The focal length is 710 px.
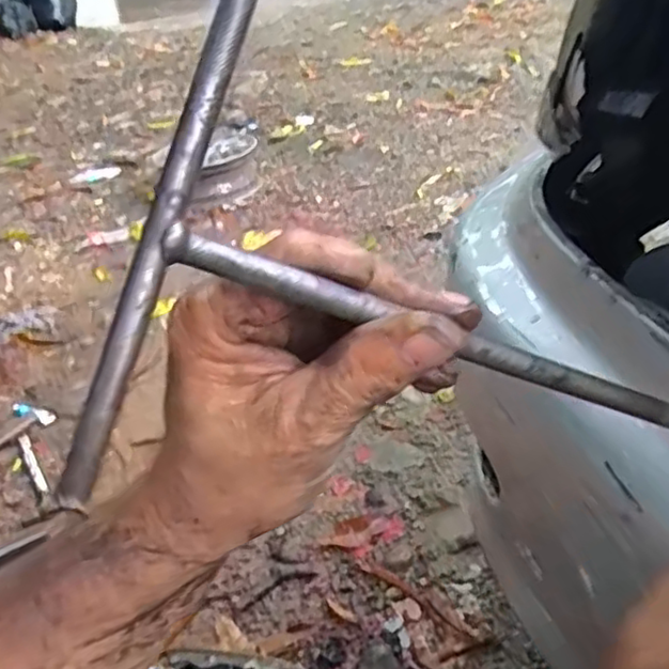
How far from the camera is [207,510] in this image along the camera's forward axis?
23.2 cm

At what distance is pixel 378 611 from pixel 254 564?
0.687 feet

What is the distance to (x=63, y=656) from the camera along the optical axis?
10.85 inches

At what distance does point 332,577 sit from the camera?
42.85 inches

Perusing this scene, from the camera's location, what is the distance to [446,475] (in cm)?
123.7

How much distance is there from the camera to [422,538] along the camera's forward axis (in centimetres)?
113.2

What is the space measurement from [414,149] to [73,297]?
57.93 inches

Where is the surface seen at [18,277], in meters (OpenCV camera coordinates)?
(-1.002, -0.182, 2.221)

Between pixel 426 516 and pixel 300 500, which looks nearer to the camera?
pixel 300 500

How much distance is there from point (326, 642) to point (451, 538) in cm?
25.4

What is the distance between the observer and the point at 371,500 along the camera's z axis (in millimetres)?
1205

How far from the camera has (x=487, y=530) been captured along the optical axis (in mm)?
1061

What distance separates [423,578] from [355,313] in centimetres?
94.2

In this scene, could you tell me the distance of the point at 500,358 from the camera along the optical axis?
22.8 centimetres

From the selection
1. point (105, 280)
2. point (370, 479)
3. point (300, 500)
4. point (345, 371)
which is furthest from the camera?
point (105, 280)

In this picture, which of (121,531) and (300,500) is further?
(121,531)

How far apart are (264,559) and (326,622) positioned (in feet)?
0.488

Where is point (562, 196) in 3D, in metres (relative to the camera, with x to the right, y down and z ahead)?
(0.157, -0.095, 0.484)

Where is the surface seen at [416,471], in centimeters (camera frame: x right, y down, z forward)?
(14.3, 23.9, 125.3)

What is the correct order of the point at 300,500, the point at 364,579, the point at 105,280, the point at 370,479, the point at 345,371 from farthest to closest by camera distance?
the point at 105,280 → the point at 370,479 → the point at 364,579 → the point at 300,500 → the point at 345,371

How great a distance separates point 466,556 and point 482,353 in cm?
93.8

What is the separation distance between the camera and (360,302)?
206mm

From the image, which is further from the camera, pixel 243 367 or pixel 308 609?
pixel 308 609
